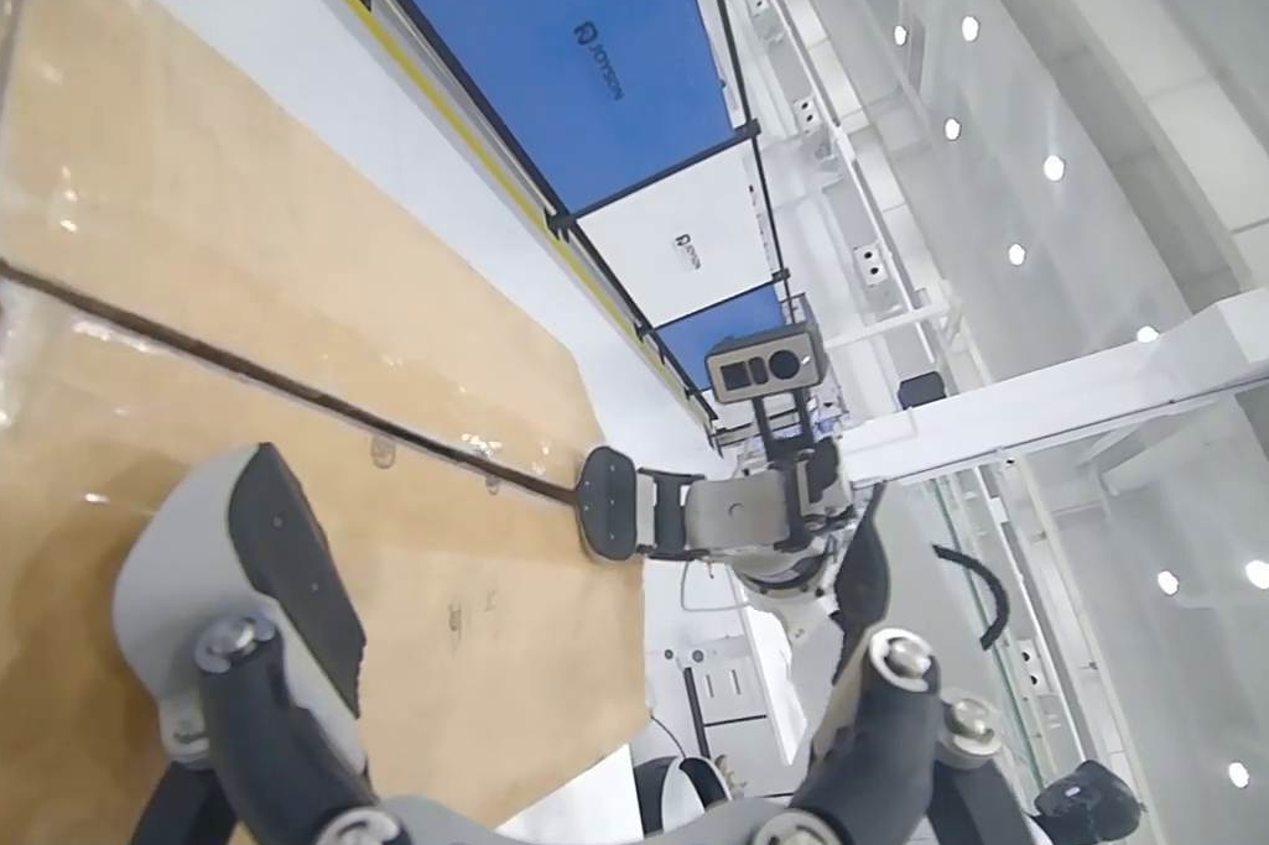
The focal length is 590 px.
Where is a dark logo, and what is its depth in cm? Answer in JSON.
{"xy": [584, 32], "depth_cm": 229.6}
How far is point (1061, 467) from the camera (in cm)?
580.3
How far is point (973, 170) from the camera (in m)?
5.46
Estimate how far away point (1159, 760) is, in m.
4.70
